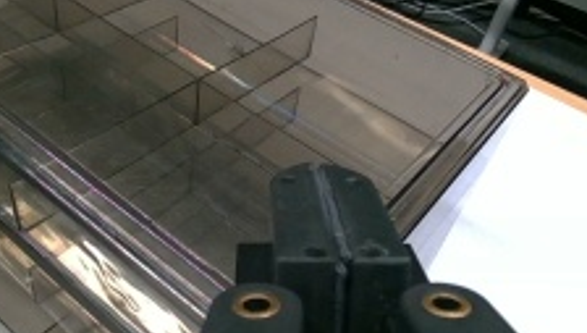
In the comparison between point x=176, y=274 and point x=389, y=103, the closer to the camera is point x=176, y=274.
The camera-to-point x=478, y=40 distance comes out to 1.841 m.
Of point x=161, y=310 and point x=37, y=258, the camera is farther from point x=37, y=258.
